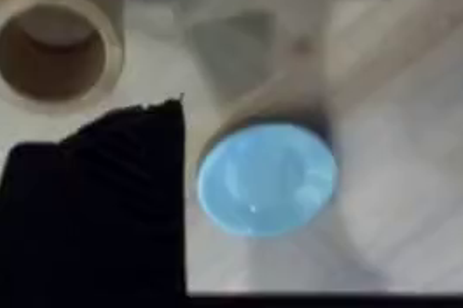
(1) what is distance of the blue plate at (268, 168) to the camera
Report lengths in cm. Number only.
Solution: 35.9
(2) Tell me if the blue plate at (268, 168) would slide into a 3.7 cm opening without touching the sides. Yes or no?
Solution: no
